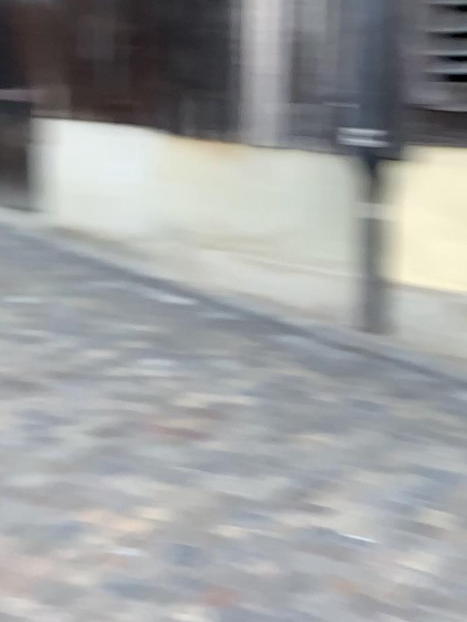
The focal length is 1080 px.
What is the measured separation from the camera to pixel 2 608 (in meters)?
2.50

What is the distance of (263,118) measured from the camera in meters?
4.97

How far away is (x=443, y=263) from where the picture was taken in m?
4.44

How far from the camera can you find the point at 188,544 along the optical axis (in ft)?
9.33

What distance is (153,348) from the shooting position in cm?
444

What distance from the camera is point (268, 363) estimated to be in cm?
435

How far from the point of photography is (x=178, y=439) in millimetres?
3543

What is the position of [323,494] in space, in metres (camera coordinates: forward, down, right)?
(3.19, 0.54, 0.27)

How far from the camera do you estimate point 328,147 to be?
4.76m

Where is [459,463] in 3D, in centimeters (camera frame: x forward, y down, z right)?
(344, 49, 73)

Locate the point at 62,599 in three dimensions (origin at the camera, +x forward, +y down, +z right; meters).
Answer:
(2.55, 0.67, -0.39)

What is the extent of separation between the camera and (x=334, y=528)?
117 inches
